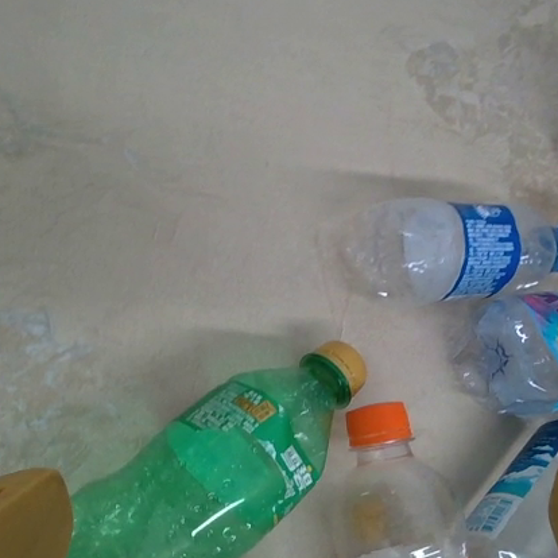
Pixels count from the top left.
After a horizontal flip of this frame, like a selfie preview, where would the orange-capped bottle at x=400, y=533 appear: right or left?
left
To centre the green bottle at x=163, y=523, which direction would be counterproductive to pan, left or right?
right
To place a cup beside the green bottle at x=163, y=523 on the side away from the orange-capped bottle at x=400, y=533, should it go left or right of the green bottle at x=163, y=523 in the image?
left
